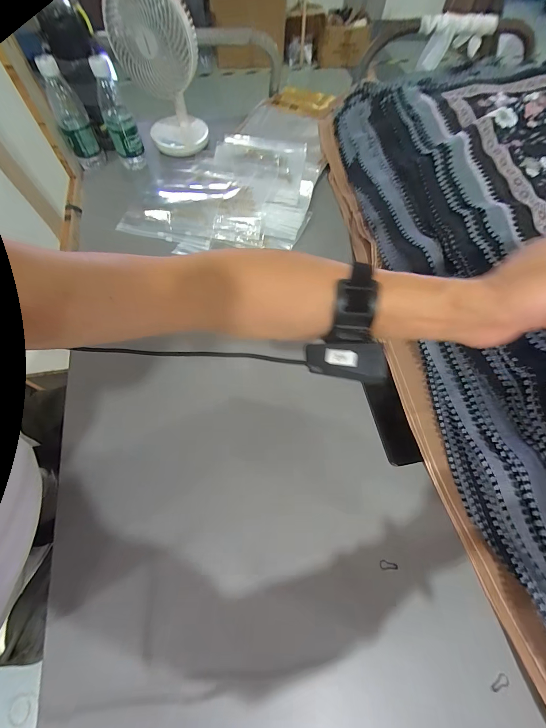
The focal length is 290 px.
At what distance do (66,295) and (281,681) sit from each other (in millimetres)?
431

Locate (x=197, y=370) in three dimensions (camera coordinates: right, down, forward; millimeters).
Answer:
(-111, 10, 423)

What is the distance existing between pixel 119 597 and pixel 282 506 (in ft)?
0.719

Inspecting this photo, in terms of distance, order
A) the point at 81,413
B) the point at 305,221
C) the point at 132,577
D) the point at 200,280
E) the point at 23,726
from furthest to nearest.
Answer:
the point at 23,726, the point at 305,221, the point at 81,413, the point at 132,577, the point at 200,280

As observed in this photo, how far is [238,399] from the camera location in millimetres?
441

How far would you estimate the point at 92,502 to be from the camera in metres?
0.389

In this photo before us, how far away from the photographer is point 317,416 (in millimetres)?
428

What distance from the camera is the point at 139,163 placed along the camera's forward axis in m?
0.664

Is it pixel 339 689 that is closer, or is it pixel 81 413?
pixel 339 689

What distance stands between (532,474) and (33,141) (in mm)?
995

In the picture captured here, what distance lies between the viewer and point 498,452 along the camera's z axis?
1.102ft

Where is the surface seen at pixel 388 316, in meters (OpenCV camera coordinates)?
(0.098, -0.040, 0.243)

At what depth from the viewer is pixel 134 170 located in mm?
665

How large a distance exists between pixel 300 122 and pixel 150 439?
0.839 meters

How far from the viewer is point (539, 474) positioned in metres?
0.304

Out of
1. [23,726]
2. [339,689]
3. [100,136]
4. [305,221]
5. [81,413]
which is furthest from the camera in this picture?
[23,726]

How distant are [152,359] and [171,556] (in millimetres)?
257

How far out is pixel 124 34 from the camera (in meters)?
0.525

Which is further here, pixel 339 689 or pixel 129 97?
pixel 129 97

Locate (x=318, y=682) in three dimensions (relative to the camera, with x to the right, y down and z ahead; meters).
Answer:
(0.048, 0.341, 0.308)

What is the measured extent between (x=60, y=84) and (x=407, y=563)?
98.7cm

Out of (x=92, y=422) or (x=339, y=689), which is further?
(x=92, y=422)

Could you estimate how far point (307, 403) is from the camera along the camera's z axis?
0.429m
